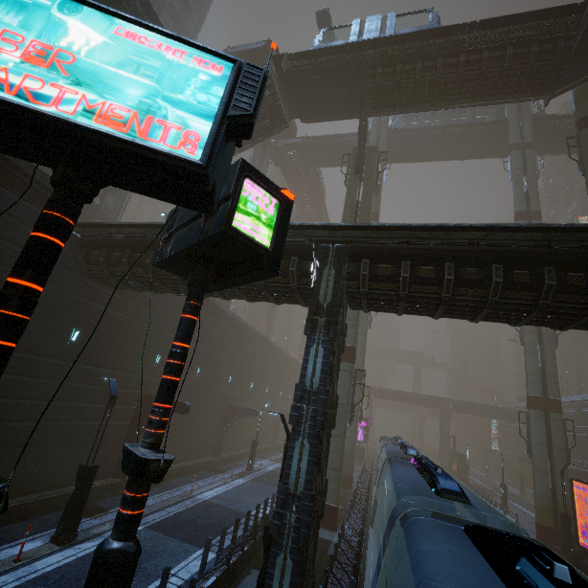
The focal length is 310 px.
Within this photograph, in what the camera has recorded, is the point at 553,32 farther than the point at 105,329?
Yes

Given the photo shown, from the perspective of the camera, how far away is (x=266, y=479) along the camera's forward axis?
24759mm

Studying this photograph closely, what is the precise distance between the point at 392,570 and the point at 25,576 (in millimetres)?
10851

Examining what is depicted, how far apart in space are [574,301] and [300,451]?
9354 mm

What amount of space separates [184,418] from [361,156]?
25504 mm

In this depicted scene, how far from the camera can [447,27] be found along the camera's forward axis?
19634mm

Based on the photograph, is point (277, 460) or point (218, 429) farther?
point (277, 460)

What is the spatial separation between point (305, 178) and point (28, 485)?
1903 inches

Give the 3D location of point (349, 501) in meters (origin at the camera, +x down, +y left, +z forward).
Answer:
(15.63, -4.13, 23.13)

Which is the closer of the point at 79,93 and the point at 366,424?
the point at 79,93

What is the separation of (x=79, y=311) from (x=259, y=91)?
53.8 ft

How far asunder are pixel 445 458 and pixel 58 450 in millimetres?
60792

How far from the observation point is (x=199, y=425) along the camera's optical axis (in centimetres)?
2666

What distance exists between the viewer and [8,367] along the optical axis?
12635mm

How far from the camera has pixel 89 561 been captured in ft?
32.8

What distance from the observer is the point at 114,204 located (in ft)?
98.4

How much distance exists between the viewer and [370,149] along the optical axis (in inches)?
1009

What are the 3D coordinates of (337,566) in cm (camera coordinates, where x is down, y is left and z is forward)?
(1024, -163, 1152)

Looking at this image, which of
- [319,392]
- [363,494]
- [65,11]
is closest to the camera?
[65,11]

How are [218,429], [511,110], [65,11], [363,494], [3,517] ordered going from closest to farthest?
[65,11]
[3,517]
[363,494]
[218,429]
[511,110]

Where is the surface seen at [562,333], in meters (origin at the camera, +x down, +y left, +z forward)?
(8.65, -58.54, 67.66)

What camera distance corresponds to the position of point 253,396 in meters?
38.5

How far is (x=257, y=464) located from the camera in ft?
96.4
